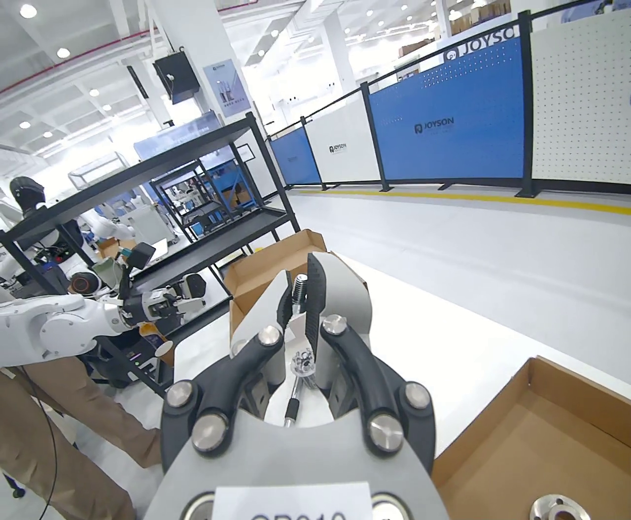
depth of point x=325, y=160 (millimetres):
3365
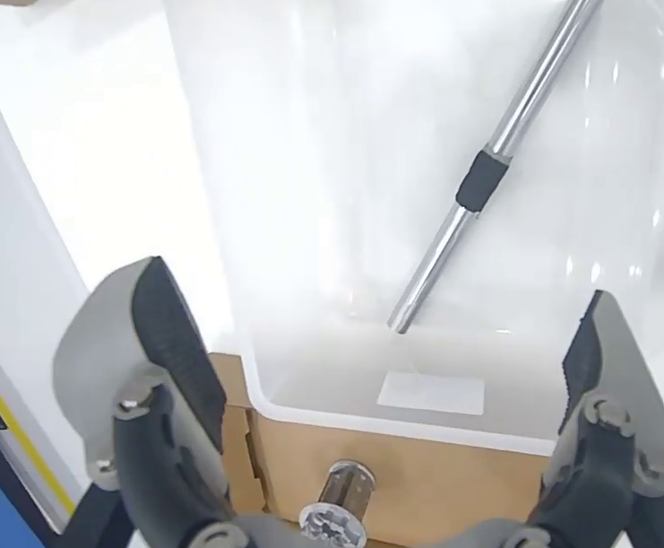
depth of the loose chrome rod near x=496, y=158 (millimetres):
232
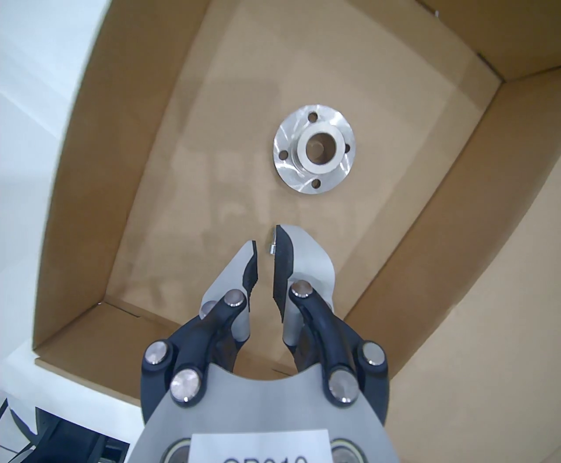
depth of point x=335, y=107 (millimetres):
141
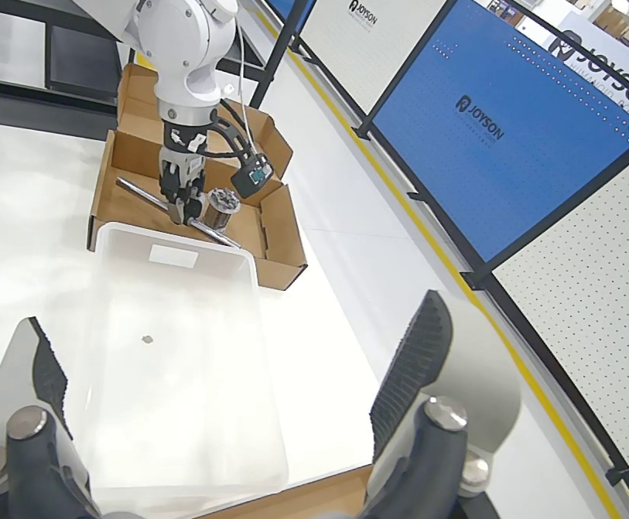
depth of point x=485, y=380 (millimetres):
83
